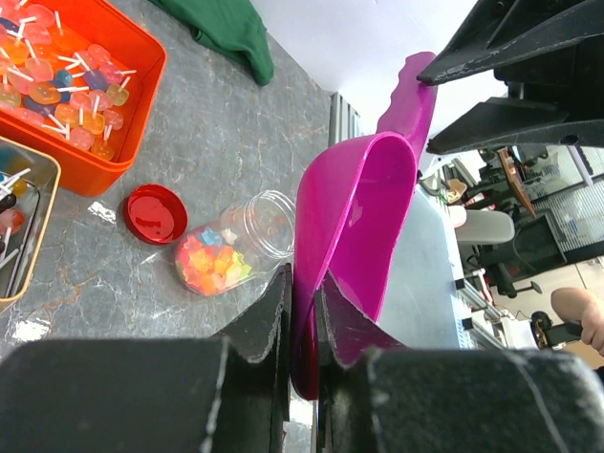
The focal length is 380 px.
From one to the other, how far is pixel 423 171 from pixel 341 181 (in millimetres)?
523

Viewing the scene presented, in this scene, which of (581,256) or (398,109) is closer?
(398,109)

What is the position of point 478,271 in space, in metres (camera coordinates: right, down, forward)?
(1.133, 0.292, 2.378)

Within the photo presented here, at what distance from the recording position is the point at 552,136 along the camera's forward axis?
0.22 meters

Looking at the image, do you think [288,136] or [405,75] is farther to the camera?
[288,136]

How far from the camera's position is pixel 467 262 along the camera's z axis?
3077 mm

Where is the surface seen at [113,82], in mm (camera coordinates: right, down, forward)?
(-203, -155, 404)

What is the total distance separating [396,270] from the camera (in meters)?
0.76

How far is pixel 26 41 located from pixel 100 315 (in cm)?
26.2

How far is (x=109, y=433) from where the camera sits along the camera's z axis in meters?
0.03

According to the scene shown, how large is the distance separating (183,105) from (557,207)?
3864 mm

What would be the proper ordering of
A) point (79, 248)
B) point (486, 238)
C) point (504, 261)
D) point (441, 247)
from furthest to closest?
point (504, 261)
point (486, 238)
point (441, 247)
point (79, 248)

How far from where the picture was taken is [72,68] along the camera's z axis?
1.238 feet

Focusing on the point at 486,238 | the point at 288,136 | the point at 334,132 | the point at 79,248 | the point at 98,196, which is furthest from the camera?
the point at 486,238

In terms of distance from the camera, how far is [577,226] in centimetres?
330.1

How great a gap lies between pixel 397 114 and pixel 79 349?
20.1cm

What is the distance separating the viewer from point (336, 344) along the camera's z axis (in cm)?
7.4

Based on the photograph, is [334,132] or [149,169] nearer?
[149,169]

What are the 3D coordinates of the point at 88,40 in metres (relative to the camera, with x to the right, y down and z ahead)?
(-0.230, -0.201, 0.404)

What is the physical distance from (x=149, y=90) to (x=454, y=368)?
43.4 centimetres

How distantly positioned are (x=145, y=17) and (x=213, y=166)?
22.1 cm

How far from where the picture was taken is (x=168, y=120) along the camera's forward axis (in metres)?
0.46

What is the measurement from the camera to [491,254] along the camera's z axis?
10.201 feet
